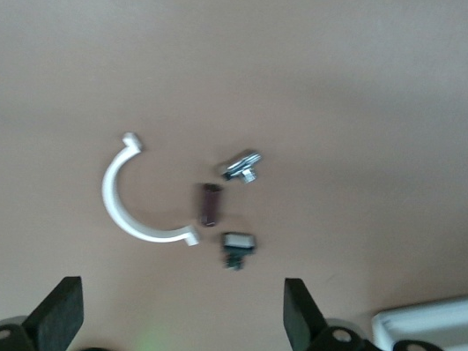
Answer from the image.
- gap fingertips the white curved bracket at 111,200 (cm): 38.3
